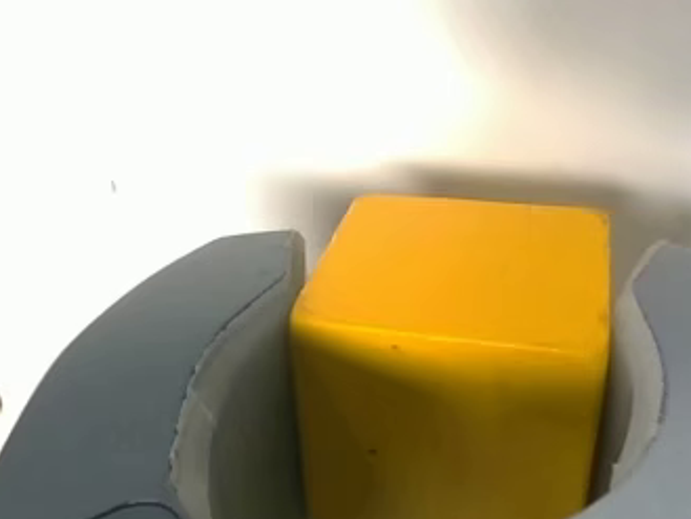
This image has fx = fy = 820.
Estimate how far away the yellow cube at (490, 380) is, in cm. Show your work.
True size ≈ 3.9 cm
Edge pixels: (290, 372), (605, 385)
Size in the image = √((605 − 290)² + (385 − 372)²) = 315 px
Distance from the camera = focal length × true size / size in the image = 820 × 3.9 / 315 = 10.2 cm
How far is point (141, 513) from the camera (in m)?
0.07
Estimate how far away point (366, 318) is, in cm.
10.3
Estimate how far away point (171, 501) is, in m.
0.07
